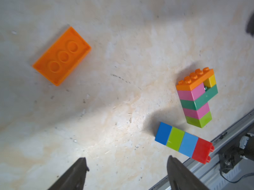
The along-axis distance from the fingertips to the loose orange brick at (62, 55) works out to 0.074 m.
For the TCP to aim directly at the loose orange brick at (62, 55), the required in-plane correction is 0.074 m left and 0.075 m up.
